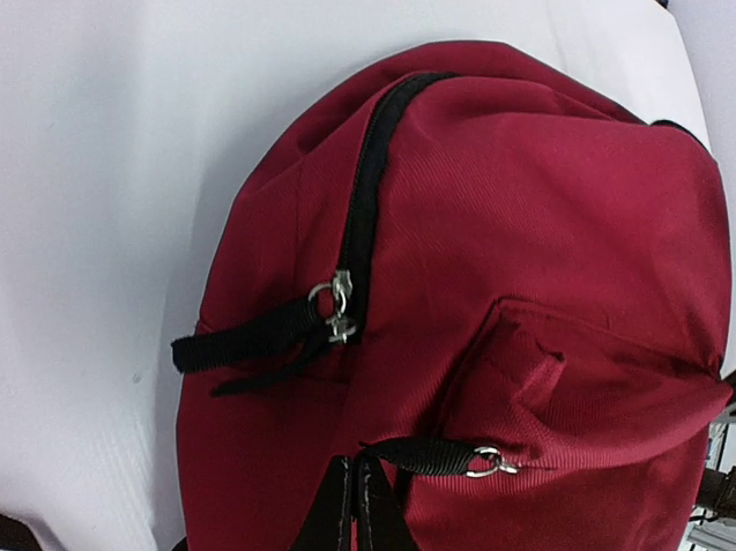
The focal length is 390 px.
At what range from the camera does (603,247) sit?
16.7cm

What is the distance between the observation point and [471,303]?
5.83 inches

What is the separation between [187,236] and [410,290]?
0.098 metres

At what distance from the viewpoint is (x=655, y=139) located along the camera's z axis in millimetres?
166

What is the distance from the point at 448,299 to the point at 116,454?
0.165 meters

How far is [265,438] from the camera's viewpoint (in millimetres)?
140

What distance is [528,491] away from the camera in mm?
143

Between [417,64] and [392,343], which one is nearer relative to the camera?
[392,343]

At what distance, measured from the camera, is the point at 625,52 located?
1.064ft

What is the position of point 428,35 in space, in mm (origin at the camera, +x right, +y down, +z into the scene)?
(38, -148, 210)

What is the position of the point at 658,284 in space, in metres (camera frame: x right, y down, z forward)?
(0.154, 0.006, 0.170)

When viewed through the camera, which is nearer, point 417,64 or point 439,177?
point 439,177

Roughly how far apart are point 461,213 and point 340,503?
0.115 metres

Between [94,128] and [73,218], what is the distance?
4.1 centimetres

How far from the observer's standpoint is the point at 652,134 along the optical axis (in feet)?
0.548

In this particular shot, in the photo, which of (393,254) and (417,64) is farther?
(417,64)

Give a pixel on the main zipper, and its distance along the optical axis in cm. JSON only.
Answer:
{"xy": [365, 194], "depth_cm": 14.1}

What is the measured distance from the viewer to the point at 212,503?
13.6 centimetres
